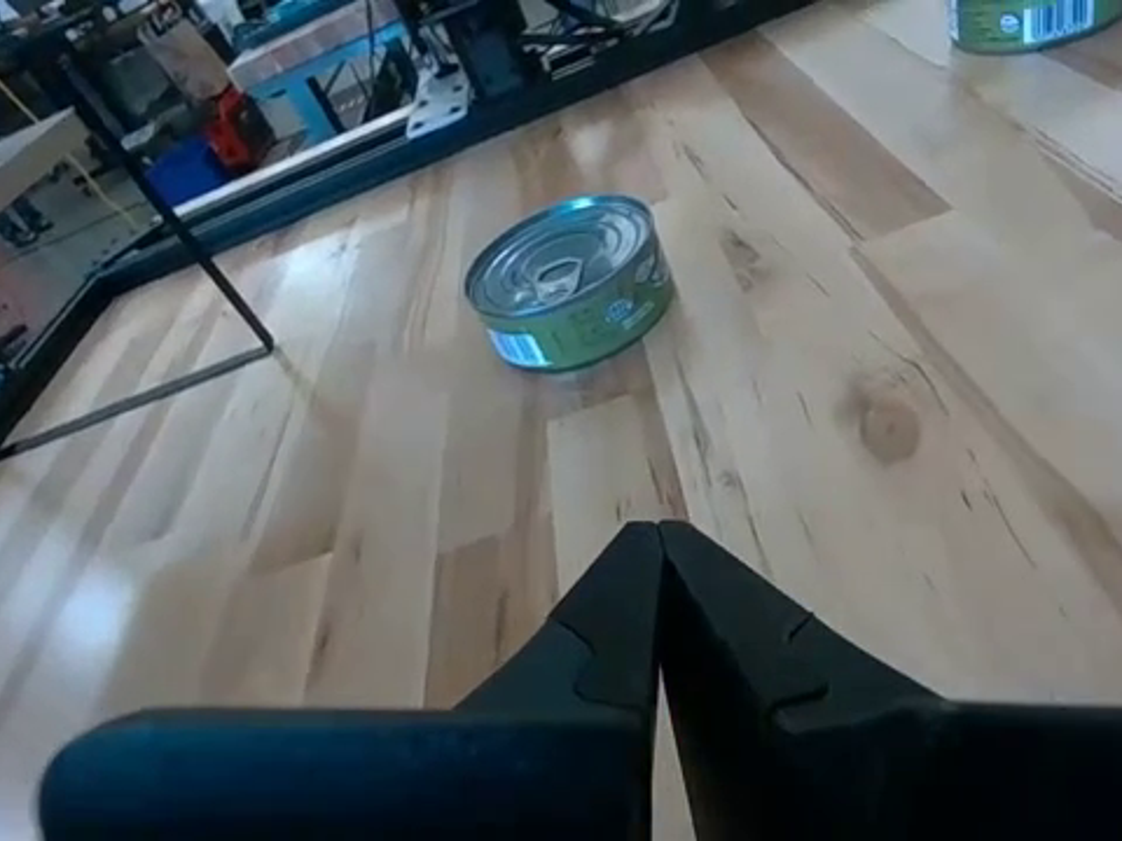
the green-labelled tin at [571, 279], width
Approximately 3.0 inches.
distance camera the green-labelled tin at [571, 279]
Approximately 11.9 inches.
